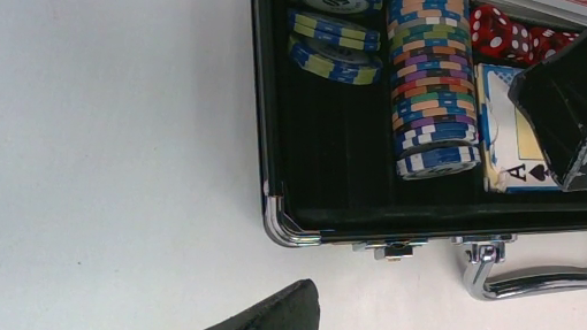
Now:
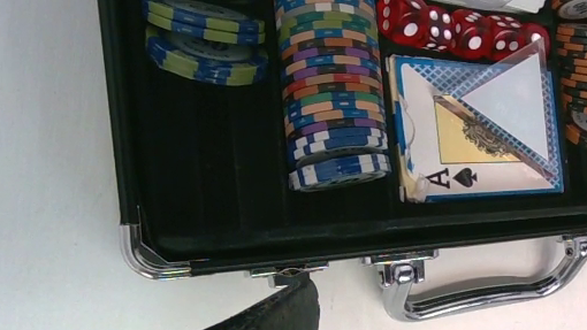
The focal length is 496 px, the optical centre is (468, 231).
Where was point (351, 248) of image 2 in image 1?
[445, 228]
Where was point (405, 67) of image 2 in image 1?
[491, 74]
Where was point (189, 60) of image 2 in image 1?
[327, 62]
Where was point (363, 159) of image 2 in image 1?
[462, 150]
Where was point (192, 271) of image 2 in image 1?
[322, 239]
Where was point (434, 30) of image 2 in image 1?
[514, 43]
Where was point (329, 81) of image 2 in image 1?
[436, 82]
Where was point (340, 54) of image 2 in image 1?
[445, 60]
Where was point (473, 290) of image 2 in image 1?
[540, 276]
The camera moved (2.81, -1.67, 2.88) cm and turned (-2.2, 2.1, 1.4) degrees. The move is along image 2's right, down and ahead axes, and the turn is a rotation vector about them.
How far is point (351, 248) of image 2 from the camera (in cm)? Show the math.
In image 1: (445, 228)
Lens distortion: small
Corrected for the turn = (445, 228) rotated by (2.2, -2.1, -1.4) degrees = (426, 210)
Disparity in x = 426 - 351 = 75 px
Pixels from centre = 426 - 468 = -42 px
Depth = (focal length * move right - pixels from centre * move ahead) / disparity = (496 * 2.81 - (-42) * 2.88) / 75 = (1393.76 - (-120.96)) / 75 = 1514.72 / 75 = 20.2 cm
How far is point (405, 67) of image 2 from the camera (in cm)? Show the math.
In image 1: (491, 74)
Lens distortion: small
Corrected for the turn = (491, 74) rotated by (2.2, -2.1, -1.4) degrees = (469, 53)
Disparity in x = 469 - 405 = 64 px
Pixels from centre = 469 - 468 = 1 px
Depth = (focal length * move right - pixels from centre * move ahead) / disparity = (496 * 2.81 - 1 * 2.88) / 64 = (1393.76 - 2.88) / 64 = 1390.88 / 64 = 21.7 cm
